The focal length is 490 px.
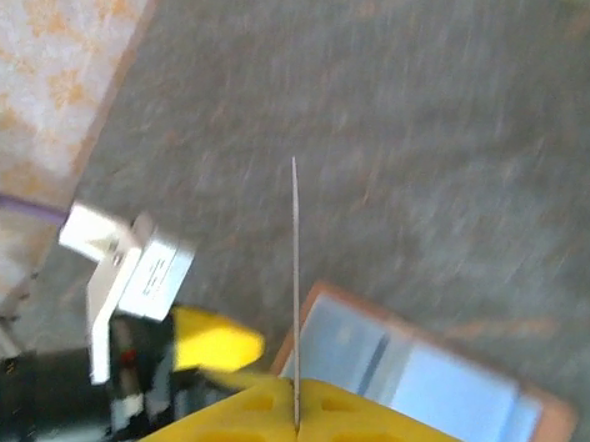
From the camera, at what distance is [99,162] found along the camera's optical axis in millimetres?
597

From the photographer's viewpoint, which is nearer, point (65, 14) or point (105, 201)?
point (105, 201)

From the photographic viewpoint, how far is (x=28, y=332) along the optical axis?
0.568 metres

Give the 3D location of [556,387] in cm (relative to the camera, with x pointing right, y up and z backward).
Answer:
(11.5, -7.3, -21.1)

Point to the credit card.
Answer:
[295,287]

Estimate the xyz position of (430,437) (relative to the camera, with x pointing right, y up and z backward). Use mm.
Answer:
(19, -31, -69)

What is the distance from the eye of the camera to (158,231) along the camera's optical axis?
0.230 metres

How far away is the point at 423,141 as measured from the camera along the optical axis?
0.302m

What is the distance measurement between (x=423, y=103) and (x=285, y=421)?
274 millimetres

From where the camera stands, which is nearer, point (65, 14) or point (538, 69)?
point (538, 69)

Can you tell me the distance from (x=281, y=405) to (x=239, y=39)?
0.460m

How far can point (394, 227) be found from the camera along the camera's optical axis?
29.4 centimetres

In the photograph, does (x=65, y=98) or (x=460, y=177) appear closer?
(x=460, y=177)

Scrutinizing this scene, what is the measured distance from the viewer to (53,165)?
67.8cm

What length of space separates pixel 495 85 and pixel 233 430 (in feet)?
0.882

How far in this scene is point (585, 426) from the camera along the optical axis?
200 millimetres

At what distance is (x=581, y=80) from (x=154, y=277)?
9.38 inches

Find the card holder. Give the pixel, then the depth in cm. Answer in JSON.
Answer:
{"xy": [434, 393], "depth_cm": 23.3}

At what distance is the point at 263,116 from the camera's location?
41.6 cm
